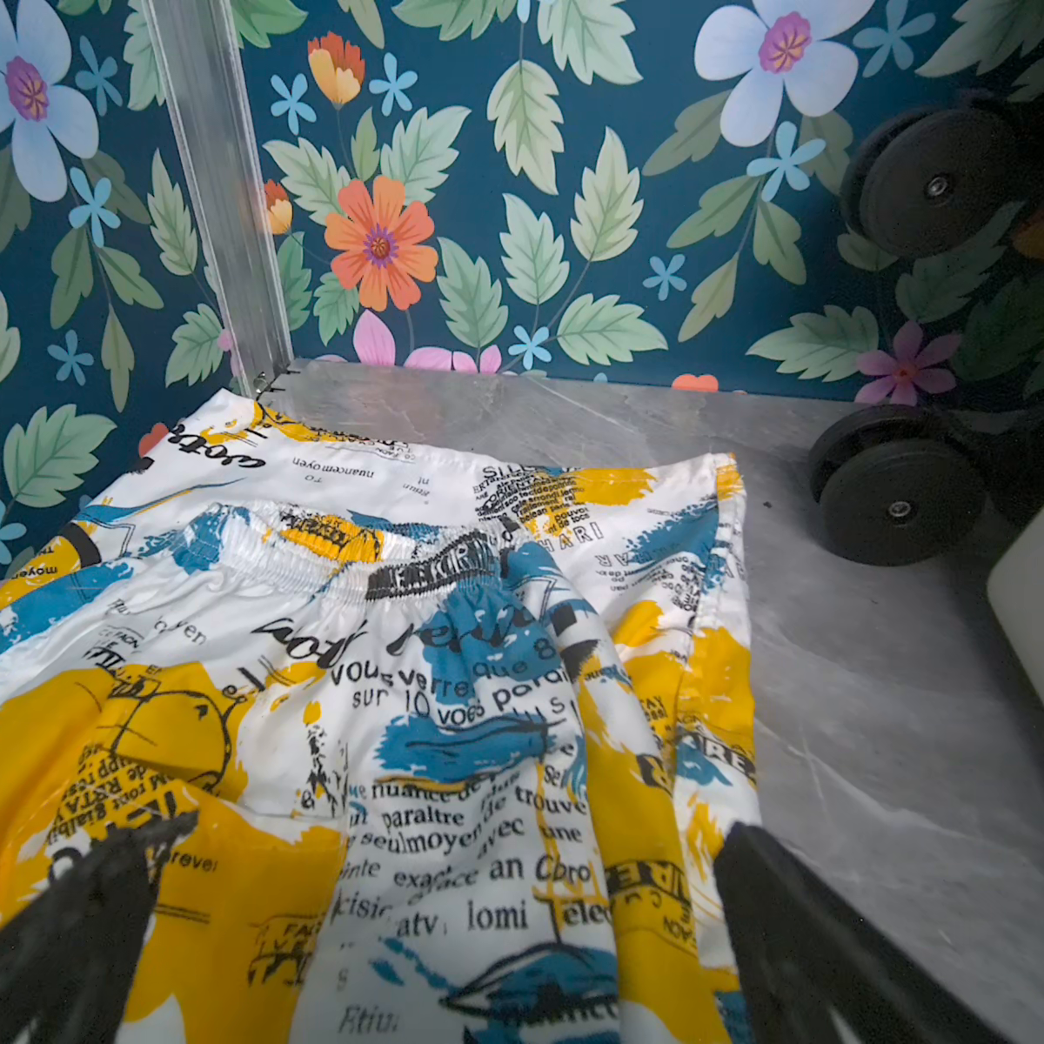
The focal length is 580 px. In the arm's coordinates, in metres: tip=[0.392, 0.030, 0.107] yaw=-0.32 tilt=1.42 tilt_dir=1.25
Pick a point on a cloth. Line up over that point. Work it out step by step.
Cloth: at (363, 677)
Going straight down, the gripper lands at: (444, 1005)
Error right in the picture ~ -0.027 m
Error up in the picture ~ 0.087 m
Picture right, in the arm's axes = (cos(yaw), sin(yaw)) = (cos(-0.32), sin(-0.32)) = (0.949, -0.315)
Picture up, in the arm's axes = (-sin(yaw), cos(yaw)) = (0.315, 0.949)
Move = error right * picture right + error up * picture up = -0.027 * (0.949, -0.315) + 0.087 * (0.315, 0.949) = (0.002, 0.091) m
Goal = tip + move = (0.392, 0.030) + (0.002, 0.091) = (0.394, 0.121) m
Length of the move = sqrt(0.002**2 + 0.091**2) = 0.091 m
Lined up already (within 0.02 m)? 0.091 >= 0.02, so no
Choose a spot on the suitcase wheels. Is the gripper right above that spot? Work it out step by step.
Suitcase wheels: at (895, 501)
Going straight down, the gripper lands at: (444, 1005)
Error right in the picture ~ 0.201 m
Error up in the picture ~ 0.165 m
Picture right, in the arm's axes = (cos(yaw), sin(yaw)) = (cos(-0.32), sin(-0.32)) = (0.949, -0.315)
Picture up, in the arm's axes = (-sin(yaw), cos(yaw)) = (0.315, 0.949)
Move = error right * picture right + error up * picture up = 0.201 * (0.949, -0.315) + 0.165 * (0.315, 0.949) = (0.243, 0.093) m
Goal = tip + move = (0.392, 0.030) + (0.243, 0.093) = (0.635, 0.123) m
Length of the move = sqrt(0.243**2 + 0.093**2) = 0.260 m
Lined up (within 0.02 m)? 0.260 >= 0.02, so no
